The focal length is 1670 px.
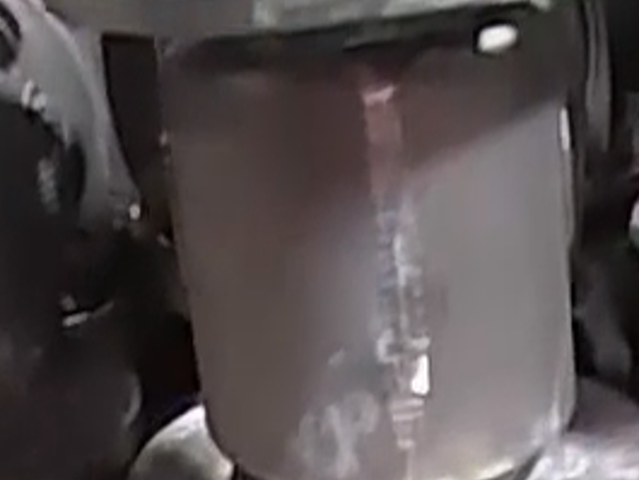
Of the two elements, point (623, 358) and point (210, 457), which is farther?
point (623, 358)

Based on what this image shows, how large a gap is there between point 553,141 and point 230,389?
7.41 inches

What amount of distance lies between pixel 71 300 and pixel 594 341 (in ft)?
0.740

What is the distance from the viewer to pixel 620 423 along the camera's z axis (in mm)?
563

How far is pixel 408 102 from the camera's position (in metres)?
0.456

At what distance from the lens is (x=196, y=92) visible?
0.464 meters

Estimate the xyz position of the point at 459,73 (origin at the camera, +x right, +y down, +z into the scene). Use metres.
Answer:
(0.038, -0.045, 0.462)

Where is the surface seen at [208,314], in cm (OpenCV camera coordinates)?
(-3.9, 2.6, 58.0)

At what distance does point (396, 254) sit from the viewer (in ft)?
1.526

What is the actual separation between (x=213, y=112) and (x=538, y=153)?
0.092 meters

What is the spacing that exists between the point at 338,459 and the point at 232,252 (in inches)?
3.21

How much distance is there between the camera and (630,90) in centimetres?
77.8

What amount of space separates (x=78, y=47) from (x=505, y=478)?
228 mm

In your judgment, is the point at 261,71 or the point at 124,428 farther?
the point at 124,428

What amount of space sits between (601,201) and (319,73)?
433mm

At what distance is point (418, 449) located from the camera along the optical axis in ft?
1.595

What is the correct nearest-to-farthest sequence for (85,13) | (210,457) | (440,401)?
(85,13) → (440,401) → (210,457)

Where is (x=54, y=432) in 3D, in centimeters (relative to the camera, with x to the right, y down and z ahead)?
(-9.4, 6.8, 58.6)

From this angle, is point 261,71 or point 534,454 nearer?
point 261,71

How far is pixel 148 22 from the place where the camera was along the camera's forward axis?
424mm

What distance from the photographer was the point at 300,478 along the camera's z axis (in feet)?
1.662

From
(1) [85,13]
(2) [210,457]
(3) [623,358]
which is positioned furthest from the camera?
(3) [623,358]

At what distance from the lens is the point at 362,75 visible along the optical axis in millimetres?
446
